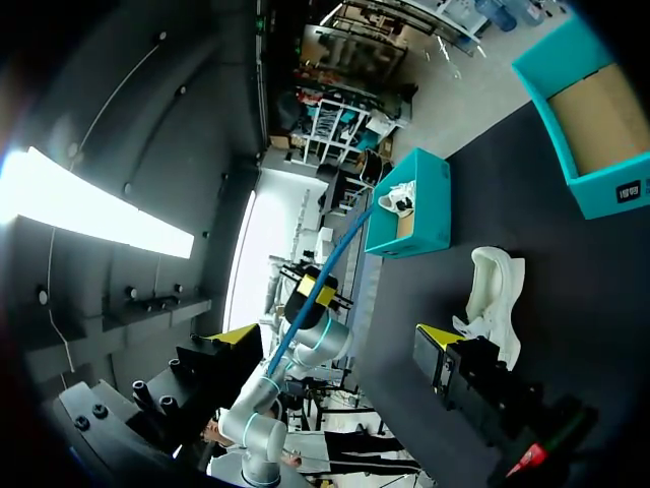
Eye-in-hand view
- Find the real distance, not the image one, between the point at (324, 255) and the point at (174, 130). Report lengths in m.
- 2.89 meters
- How far does the point at (346, 276) lie from the point of view of this shot, in m?
- 1.63 meters
- Is the point at (324, 255) in front of the point at (300, 409), as seen from the camera? Yes or no?
- yes
- The point at (279, 106) or the point at (331, 217): which one is nearer the camera?
- the point at (279, 106)
